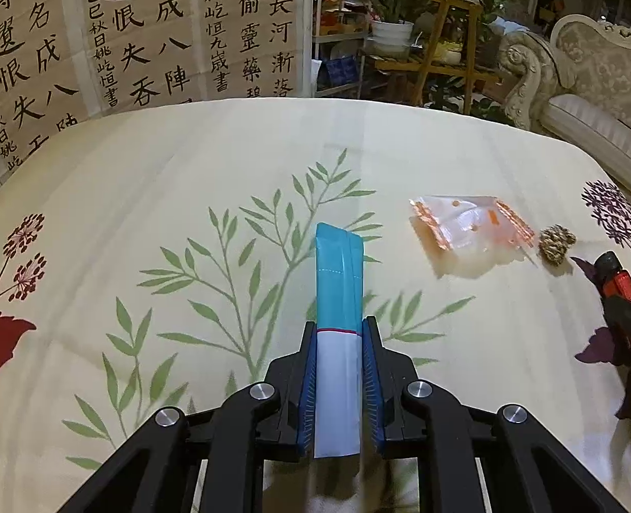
(1) From the camera, how far is the spot at (x=455, y=328)? [inches] Format: JSON
Solution: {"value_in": 5.4}
(2) camera to the spot at (x=221, y=261) distance pls
[inches] Format: JSON
Solution: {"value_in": 6.5}
(3) Okay, the spot at (x=529, y=103) versus the spot at (x=425, y=412): which one's closer to the camera? Format: JSON
Solution: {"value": "spot at (x=425, y=412)"}
(4) From this vantage point, how far off is the spot at (x=360, y=493)? [inches] Format: JSON
Solution: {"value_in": 3.6}
(5) Check whether the spot at (x=156, y=164) lies at a greater depth than the spot at (x=427, y=403). Format: JSON
Solution: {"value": true}
(6) Kindly provide the distance between the spot at (x=455, y=328) and the spot at (x=425, y=412). [inches] Format: JSON
Solution: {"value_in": 3.1}
(7) How far is the spot at (x=427, y=403) away from the spot at (x=529, y=103)? [inches] Format: JSON
Solution: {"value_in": 63.4}
